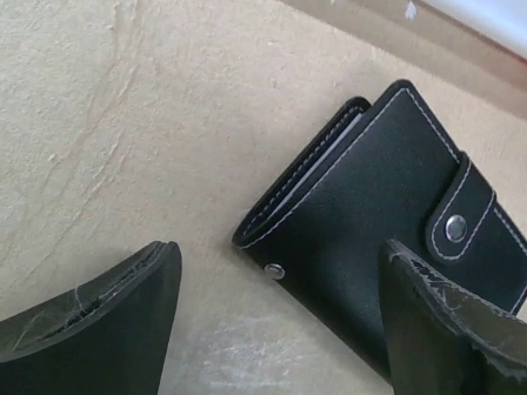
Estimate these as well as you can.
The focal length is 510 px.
the silver snap stud at [455, 227] left or right of hand: Right
depth reading for the silver snap stud at [455, 227]: 18cm
